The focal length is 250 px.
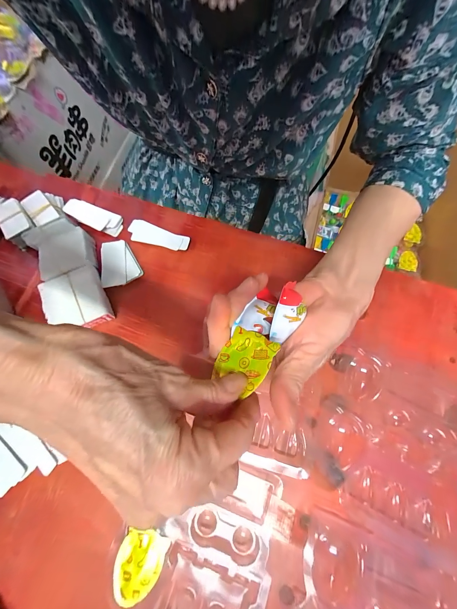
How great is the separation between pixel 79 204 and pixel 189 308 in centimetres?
21.6

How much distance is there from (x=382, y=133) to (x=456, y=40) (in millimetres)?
66

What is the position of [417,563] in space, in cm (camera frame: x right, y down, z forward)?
(16.6, 22.7, 21.6)

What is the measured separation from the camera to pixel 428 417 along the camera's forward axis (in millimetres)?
248

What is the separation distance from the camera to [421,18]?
151 mm

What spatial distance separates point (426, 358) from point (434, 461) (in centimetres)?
10.0

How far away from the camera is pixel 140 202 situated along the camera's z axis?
0.342 metres

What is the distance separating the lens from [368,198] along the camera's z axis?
0.249 meters

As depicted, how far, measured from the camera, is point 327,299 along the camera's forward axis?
0.181 m

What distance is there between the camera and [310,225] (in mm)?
413

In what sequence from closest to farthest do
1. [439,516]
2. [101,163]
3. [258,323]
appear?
[258,323] → [439,516] → [101,163]

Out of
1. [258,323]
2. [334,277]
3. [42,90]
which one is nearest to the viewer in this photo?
[258,323]

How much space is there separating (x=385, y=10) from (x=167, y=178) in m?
0.270

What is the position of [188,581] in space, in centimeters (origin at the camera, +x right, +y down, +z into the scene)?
(-3.5, 24.3, 21.6)

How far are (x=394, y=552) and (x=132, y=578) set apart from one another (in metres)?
0.228

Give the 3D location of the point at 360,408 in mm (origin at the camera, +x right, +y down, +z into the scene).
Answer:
(135, 107, 252)

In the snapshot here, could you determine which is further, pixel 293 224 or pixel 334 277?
pixel 293 224

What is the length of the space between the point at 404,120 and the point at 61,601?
1.685 feet

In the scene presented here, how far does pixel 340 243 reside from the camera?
23.0 cm

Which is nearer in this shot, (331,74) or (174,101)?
(331,74)

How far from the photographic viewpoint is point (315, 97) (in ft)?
0.634

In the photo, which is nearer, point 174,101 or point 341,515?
point 174,101

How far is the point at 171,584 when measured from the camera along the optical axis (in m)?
0.215
